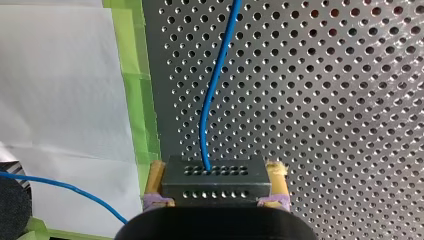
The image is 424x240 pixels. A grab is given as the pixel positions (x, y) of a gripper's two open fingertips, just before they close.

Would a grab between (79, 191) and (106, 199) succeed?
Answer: No

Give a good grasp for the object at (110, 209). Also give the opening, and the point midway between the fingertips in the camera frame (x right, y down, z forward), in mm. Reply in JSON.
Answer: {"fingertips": [[99, 208], [110, 192]], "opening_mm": 52, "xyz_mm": [-193, 128, 536]}

